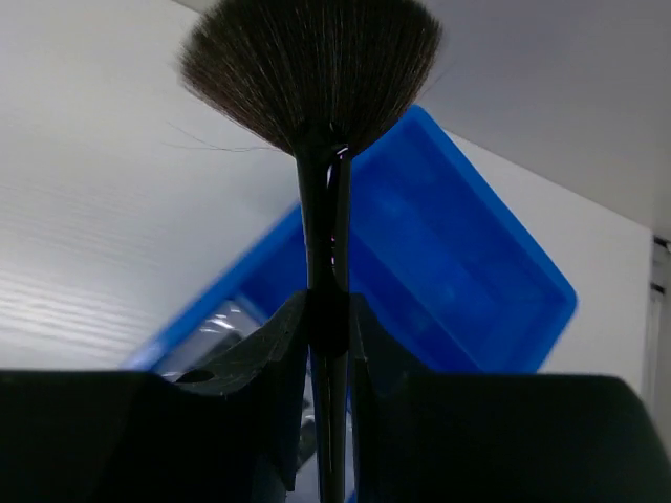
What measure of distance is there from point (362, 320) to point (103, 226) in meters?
0.237

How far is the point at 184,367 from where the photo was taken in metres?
0.275

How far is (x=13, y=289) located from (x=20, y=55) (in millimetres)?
156

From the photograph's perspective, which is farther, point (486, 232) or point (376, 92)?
point (486, 232)

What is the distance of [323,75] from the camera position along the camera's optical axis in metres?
0.105

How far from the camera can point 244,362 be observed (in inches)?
3.27

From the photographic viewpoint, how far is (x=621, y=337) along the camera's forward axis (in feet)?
1.434

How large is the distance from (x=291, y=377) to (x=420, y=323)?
0.237m

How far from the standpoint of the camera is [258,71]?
0.106 m

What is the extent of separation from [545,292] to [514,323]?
3.5 centimetres

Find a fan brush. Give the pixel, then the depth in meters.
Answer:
[316,63], 0.104 meters

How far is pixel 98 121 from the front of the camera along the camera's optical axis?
283mm

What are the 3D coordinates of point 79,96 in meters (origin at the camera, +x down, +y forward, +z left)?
(-0.105, 0.281, 0.183)

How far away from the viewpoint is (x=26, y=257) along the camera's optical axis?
0.844ft

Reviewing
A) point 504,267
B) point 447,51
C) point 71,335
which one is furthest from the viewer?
point 504,267

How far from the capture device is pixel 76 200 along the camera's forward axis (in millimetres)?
271

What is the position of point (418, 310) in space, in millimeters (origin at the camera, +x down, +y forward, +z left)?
(45, 301, -54)
